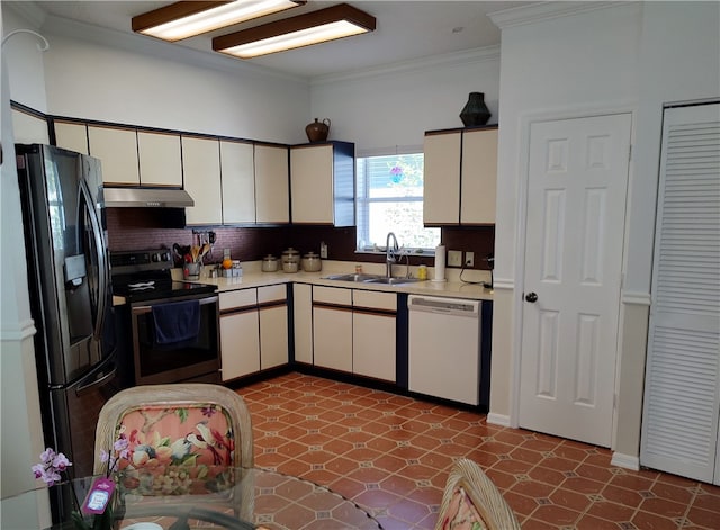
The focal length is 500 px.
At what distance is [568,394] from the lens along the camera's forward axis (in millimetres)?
3301

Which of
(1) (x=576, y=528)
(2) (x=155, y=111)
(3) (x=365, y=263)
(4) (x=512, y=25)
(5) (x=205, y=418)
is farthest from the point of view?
(3) (x=365, y=263)

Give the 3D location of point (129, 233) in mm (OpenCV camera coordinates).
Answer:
(-1849, -253, 3996)

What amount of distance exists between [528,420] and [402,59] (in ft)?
10.3

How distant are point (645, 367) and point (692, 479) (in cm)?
66

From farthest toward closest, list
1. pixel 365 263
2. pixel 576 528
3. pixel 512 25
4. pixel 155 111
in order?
1. pixel 365 263
2. pixel 155 111
3. pixel 512 25
4. pixel 576 528

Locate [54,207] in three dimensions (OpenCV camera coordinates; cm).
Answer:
(-148, -28, 240)

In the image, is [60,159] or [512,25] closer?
[60,159]

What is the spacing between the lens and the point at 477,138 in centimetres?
378

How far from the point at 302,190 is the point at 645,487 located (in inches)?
143

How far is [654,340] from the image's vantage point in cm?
285

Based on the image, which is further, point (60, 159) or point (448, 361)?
point (448, 361)

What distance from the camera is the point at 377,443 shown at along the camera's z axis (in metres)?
3.26

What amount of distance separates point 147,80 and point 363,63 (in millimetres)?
1848

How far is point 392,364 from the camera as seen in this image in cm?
410

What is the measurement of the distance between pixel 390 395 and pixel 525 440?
3.91ft

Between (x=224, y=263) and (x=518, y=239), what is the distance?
2659 millimetres

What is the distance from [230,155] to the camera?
4.44m

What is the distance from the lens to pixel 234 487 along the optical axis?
5.47ft

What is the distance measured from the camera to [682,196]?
2725 millimetres

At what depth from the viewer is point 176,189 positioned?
4.00m

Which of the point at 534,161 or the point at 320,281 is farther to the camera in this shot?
the point at 320,281

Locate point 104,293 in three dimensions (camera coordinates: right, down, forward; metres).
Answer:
(-1.48, 0.16, 2.88)
